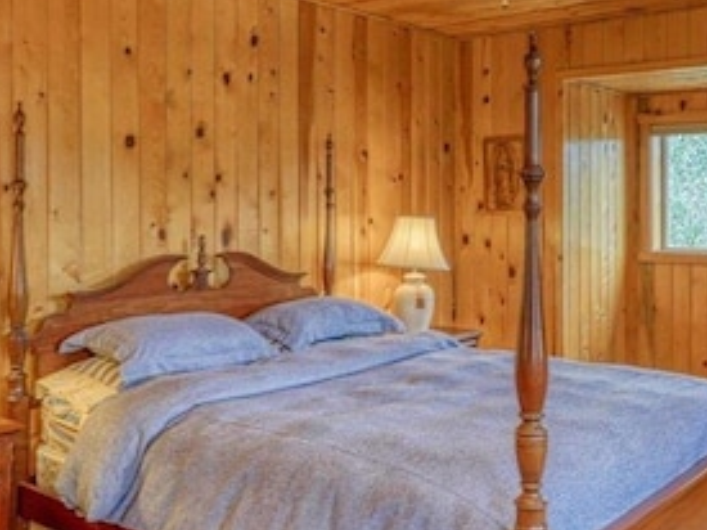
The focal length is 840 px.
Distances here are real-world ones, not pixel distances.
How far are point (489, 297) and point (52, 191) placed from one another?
9.45ft

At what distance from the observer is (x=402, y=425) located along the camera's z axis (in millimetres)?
2578

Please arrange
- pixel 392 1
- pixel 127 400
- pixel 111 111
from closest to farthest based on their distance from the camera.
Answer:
pixel 127 400
pixel 111 111
pixel 392 1

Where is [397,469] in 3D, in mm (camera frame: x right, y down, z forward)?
(125, 534, 2238)

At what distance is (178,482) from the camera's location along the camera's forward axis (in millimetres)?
2738

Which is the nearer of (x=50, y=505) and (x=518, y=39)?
(x=50, y=505)

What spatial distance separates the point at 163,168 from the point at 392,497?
2342 millimetres

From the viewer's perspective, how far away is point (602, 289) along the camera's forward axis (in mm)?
5574

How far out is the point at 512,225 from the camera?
5.37 m

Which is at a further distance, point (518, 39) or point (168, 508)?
point (518, 39)

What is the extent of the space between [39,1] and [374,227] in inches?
86.2

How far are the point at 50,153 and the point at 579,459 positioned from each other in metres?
2.53

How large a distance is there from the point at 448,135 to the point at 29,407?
306 cm

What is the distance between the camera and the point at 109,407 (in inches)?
121

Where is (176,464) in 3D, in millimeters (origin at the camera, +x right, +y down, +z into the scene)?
(-536, 618, 2771)

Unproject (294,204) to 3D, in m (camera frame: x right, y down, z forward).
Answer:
(-0.30, -0.33, 4.60)

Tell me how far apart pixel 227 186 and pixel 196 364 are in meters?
1.17

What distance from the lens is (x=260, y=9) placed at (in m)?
4.38

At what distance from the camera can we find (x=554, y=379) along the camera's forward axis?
320cm

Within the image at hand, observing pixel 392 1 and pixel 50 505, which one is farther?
pixel 392 1

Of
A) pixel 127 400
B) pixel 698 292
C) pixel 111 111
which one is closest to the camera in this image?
pixel 127 400

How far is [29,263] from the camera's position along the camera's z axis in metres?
3.62

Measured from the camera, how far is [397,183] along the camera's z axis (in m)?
5.19
